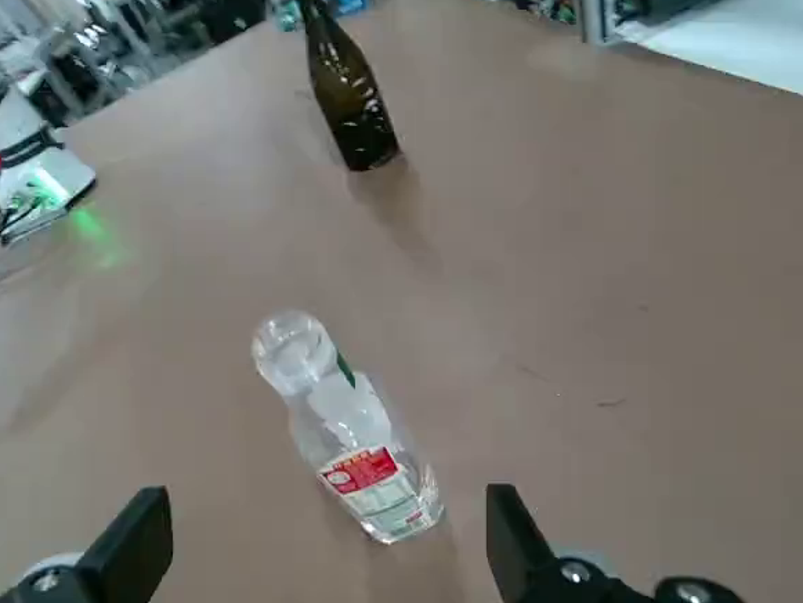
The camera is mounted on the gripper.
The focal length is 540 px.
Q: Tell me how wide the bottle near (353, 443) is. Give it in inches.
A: 2.3 in
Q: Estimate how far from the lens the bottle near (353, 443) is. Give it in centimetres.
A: Depth: 30.6 cm.
